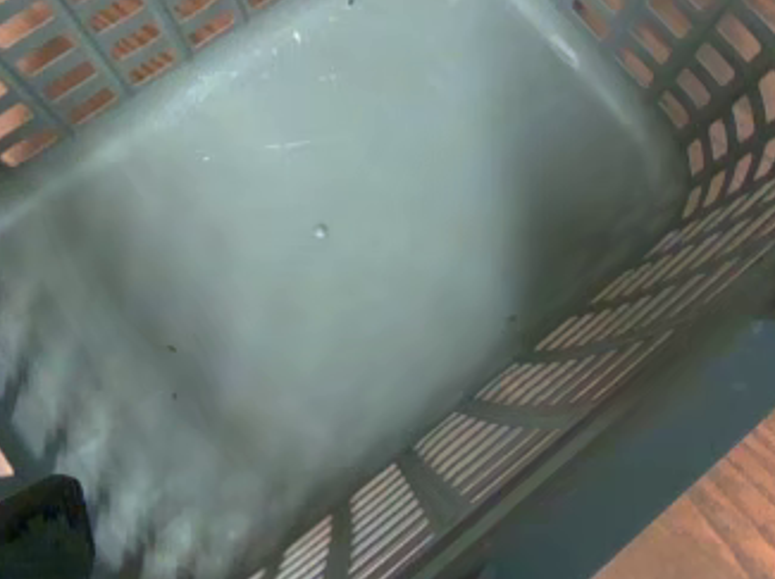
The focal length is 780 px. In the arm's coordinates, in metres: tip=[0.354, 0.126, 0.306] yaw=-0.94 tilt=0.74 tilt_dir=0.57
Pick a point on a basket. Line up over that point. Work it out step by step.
Basket: at (246, 144)
Spot straight below the gripper: (390, 488)
Offset right in the image ≈ -0.078 m
Offset up in the image ≈ 0.171 m
Image right, in the arm's axes = (cos(yaw), sin(yaw)) = (cos(-0.94), sin(-0.94)) = (0.590, -0.808)
Image up, in the arm's axes = (-sin(yaw), cos(yaw)) = (0.808, 0.590)
Move = offset right × image right + offset up × image up = -0.078 × (0.590, -0.808) + 0.171 × (0.808, 0.590) = (0.092, 0.164) m
Goal = tip + move = (0.354, 0.126) + (0.092, 0.164) = (0.446, 0.290) m
Length of the move = √(0.092² + 0.164²) = 0.188 m
Lined up before the move (within 0.02 m)? 0.188 ≥ 0.02, so no
